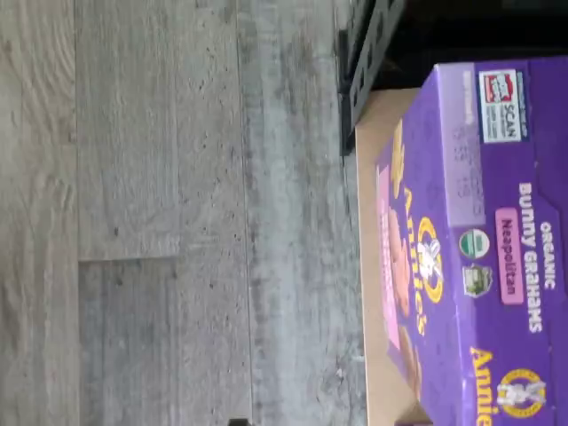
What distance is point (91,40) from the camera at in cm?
Approximately 47.2 centimetres.
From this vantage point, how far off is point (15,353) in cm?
The depth is 44.7 centimetres.
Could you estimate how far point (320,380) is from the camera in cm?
It's roughly 44.8 centimetres from the lens.
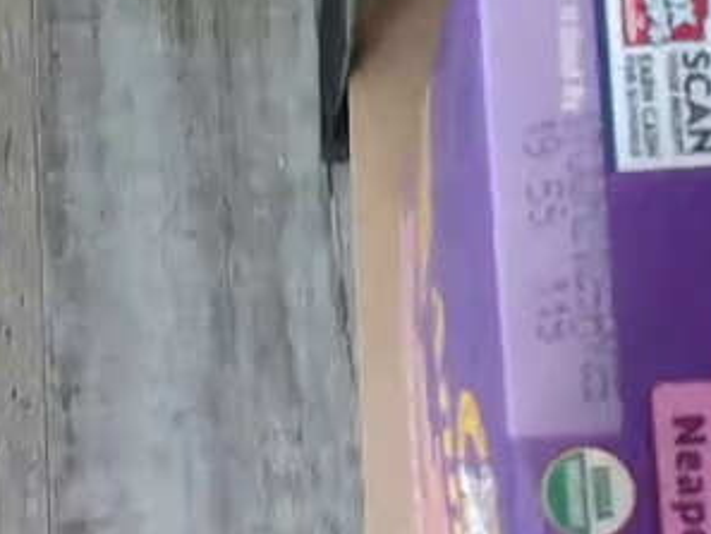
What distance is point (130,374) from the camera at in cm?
Approximately 42.4 centimetres.
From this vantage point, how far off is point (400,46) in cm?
The depth is 36.5 centimetres.
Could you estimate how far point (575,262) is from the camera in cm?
It's roughly 15.6 centimetres from the lens.
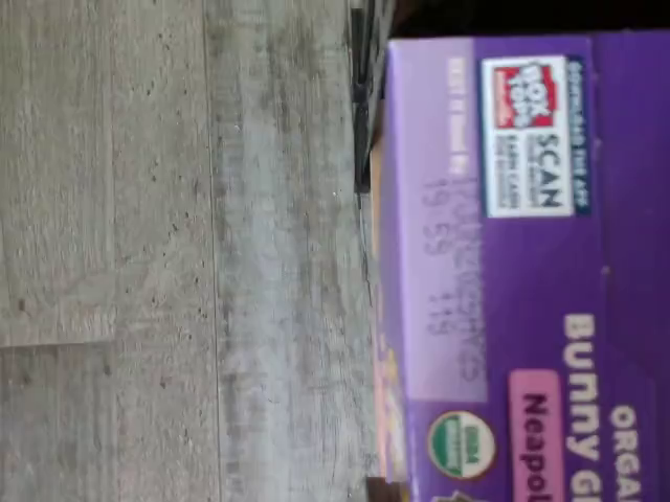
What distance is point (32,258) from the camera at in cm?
Approximately 36.7 centimetres.
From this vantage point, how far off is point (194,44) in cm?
The depth is 37.9 centimetres.
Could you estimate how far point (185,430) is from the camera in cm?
It's roughly 36.1 centimetres from the lens.
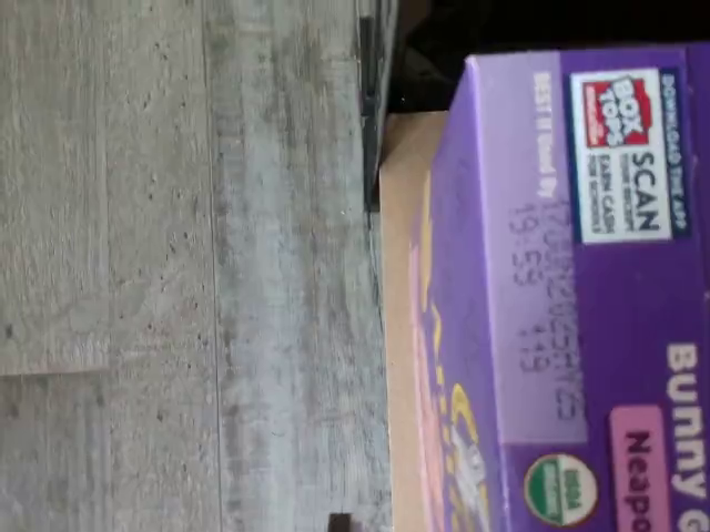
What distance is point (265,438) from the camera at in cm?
Approximately 36.2 centimetres.
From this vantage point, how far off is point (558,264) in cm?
The depth is 9.6 centimetres.
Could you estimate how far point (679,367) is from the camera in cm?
It's roughly 9.5 centimetres from the lens.
